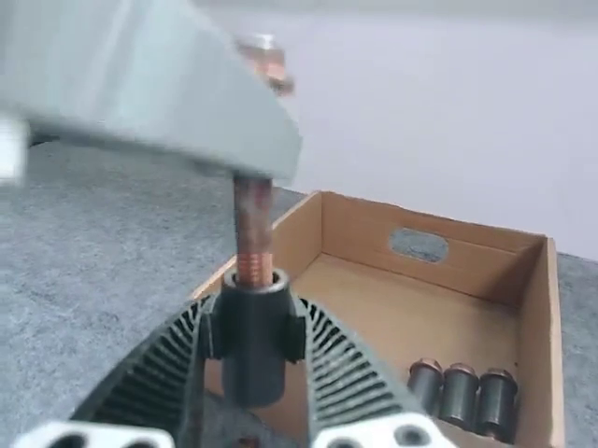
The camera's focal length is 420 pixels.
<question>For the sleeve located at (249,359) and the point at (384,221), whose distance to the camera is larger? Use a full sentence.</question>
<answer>When the sleeve located at (249,359) and the point at (384,221) are compared by camera distance, the farther is the point at (384,221).</answer>
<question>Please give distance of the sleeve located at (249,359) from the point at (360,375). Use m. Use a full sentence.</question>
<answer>The segment joining the sleeve located at (249,359) and the point at (360,375) has a length of 0.036 m.</answer>
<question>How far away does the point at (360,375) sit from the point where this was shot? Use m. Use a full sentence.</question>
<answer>The point at (360,375) is at a depth of 0.090 m.</answer>
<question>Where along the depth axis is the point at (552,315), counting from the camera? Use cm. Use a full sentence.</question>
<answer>The range from the camera to the point at (552,315) is 21.5 cm.</answer>
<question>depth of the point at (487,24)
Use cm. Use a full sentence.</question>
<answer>In camera coordinates, the point at (487,24) has a depth of 36.8 cm.</answer>
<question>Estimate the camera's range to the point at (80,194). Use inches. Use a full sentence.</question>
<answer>The z-distance from the camera to the point at (80,194) is 20.5 in.</answer>
